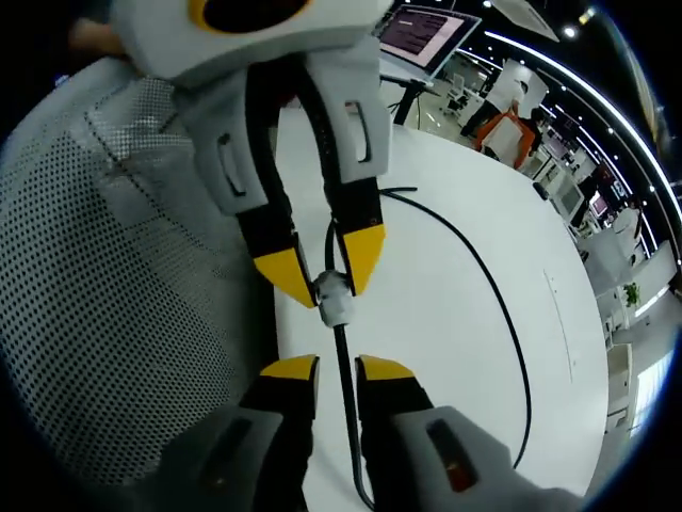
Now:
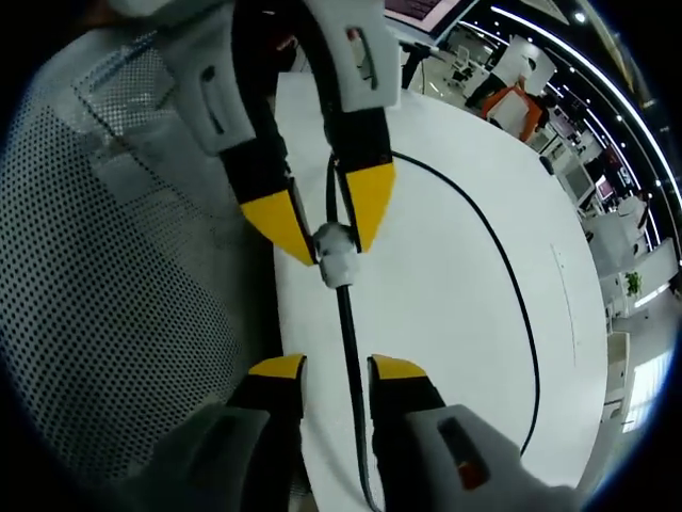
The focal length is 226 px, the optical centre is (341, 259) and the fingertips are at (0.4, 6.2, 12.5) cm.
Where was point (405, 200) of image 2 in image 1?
[398, 236]
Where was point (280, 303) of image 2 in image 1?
[278, 321]
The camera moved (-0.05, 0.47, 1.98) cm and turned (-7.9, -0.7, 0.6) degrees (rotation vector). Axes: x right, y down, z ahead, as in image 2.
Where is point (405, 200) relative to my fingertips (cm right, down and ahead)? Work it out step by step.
Same point in image 1: (398, 236)
Lens distortion: small
Without the rotation = (398, 236) rotated by (7.9, 0.7, -0.6) degrees = (402, 203)
Shift in x = 402 - 405 = -3 px, too small to triangulate
Depth: about 26.1 cm
Right of the camera: about 7.7 cm
Down from the camera: about -7.2 cm
Offset = (right, down, depth) - fingertips = (7.7, -7.2, 26.1) - (0.4, 6.2, 12.5) = (7.3, -13.4, 13.6) cm
If I closed now, would that point be between the fingertips? no
